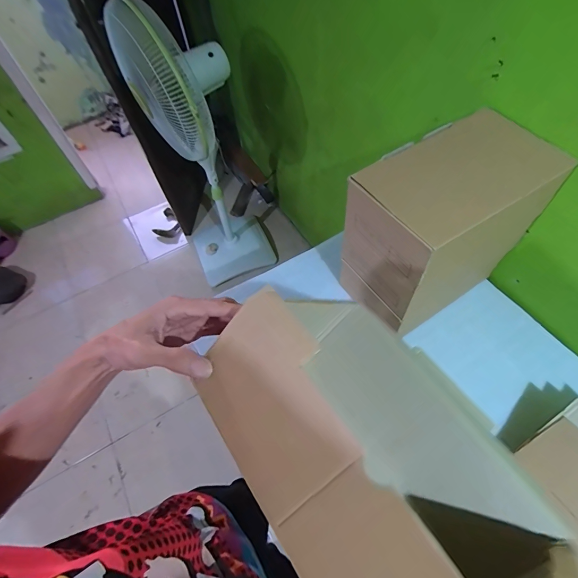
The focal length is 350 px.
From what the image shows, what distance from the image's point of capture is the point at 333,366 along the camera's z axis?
548 millimetres

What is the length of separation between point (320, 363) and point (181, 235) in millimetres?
1790

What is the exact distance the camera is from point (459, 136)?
61.8cm

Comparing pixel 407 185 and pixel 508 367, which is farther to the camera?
pixel 508 367

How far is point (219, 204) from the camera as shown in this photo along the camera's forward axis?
1.628 meters

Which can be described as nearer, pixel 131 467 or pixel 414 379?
pixel 414 379

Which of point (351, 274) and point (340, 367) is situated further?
point (351, 274)

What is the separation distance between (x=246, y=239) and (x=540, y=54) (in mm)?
1552

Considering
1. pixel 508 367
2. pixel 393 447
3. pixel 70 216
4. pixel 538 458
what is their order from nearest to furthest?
pixel 393 447, pixel 538 458, pixel 508 367, pixel 70 216

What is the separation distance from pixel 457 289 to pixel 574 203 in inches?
10.73

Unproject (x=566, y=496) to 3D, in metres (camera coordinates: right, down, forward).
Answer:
(0.438, 0.328, 0.550)

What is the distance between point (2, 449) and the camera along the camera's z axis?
347 millimetres

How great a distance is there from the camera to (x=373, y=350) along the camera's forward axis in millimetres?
543

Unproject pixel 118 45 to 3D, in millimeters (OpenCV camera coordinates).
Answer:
(-446, -639, 894)

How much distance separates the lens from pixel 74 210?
2.412 metres

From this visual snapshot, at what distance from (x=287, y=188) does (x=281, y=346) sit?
1806 mm

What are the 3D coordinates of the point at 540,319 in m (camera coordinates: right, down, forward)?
(0.569, 0.068, 0.779)

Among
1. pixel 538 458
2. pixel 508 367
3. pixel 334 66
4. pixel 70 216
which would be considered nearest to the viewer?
pixel 538 458

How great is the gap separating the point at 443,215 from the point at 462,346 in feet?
1.108

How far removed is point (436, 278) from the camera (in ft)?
2.350

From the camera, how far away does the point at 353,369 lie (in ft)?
1.798

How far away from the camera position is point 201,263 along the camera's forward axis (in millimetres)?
1937

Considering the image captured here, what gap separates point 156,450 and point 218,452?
253 mm
